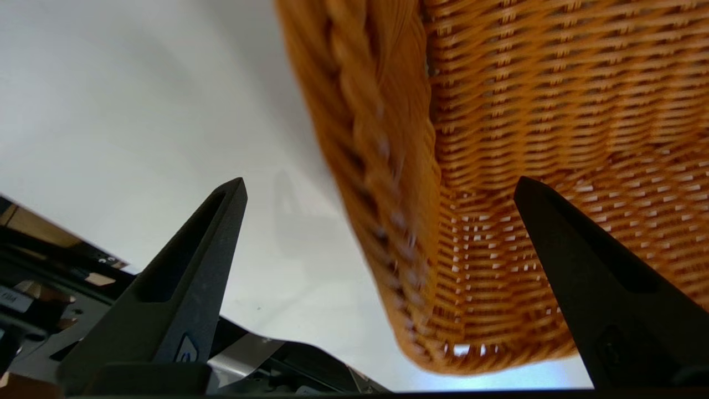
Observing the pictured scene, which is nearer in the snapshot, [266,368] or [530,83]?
[530,83]

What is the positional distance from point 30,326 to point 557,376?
48.7 cm

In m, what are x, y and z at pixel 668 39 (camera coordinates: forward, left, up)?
(0.149, -0.129, 0.069)

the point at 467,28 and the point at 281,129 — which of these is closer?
the point at 467,28

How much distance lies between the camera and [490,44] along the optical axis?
0.459ft

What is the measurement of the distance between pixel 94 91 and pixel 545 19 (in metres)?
0.18

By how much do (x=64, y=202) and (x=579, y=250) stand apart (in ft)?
0.73

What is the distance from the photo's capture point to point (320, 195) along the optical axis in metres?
0.20

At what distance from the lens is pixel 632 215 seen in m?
0.18

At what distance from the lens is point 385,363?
0.35 meters

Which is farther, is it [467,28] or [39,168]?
[39,168]

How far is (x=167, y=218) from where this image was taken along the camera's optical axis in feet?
0.63

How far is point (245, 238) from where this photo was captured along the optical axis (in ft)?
0.69

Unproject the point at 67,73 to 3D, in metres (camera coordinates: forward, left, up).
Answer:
(0.139, 0.115, 0.051)

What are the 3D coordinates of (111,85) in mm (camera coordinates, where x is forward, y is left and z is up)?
(144, 101, 48)

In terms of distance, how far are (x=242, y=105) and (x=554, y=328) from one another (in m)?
0.17

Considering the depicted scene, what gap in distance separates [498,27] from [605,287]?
0.342 feet

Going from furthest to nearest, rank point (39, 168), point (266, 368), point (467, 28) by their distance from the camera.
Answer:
point (266, 368), point (39, 168), point (467, 28)

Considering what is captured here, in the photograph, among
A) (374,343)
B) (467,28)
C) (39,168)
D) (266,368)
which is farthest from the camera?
(266,368)

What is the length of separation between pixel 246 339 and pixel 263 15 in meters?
0.31

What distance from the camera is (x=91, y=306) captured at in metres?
0.26

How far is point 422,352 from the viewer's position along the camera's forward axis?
0.14 m

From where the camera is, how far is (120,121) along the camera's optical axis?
6.08 inches
